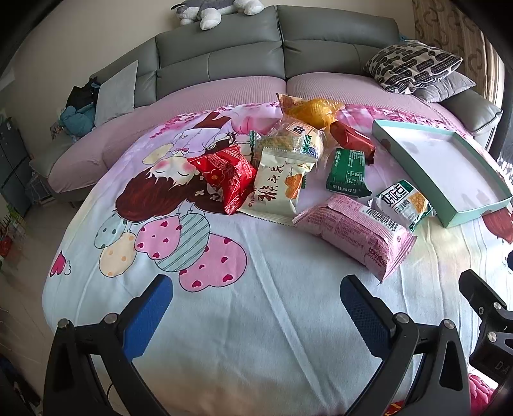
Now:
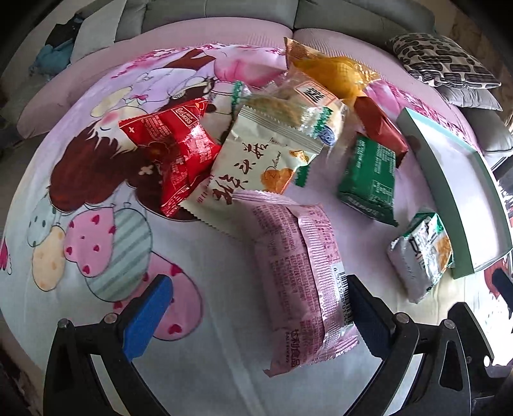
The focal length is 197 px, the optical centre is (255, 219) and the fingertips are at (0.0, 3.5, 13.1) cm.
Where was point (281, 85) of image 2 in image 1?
[279, 129]
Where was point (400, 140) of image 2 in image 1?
[368, 143]
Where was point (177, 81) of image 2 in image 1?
[207, 137]
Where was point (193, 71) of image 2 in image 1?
[218, 129]
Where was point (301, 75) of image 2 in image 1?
[290, 119]
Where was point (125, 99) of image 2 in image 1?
[171, 151]
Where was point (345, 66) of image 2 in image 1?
[317, 105]
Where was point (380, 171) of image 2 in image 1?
[352, 165]
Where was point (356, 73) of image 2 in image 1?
[325, 107]
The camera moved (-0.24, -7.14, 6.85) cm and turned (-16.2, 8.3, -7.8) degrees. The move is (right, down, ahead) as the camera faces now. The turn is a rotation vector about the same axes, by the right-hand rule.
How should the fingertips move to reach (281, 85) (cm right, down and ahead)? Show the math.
In image 1: (279, 129)
Lens distortion: too large to triangulate
Estimated depth ≈ 14.2 cm
Right of the camera ≈ 2.3 cm
Down from the camera ≈ -11.7 cm
Offset = (right, down, depth) - fingertips = (2.3, -11.7, 14.2) - (0.0, 3.5, 13.1) = (2.3, -15.2, 1.1) cm
Would closing now pinch that exact spot? no
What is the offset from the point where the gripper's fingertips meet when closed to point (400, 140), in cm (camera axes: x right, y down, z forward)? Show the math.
In image 1: (368, 143)
Lens distortion: too large to triangulate
Estimated depth ≈ 14.3 cm
Right of the camera ≈ 14.3 cm
Down from the camera ≈ -7.8 cm
Offset = (right, down, depth) - fingertips = (14.3, -7.8, 14.3) - (0.0, 3.5, 13.1) = (14.3, -11.3, 1.2) cm
Would closing now pinch that exact spot? no
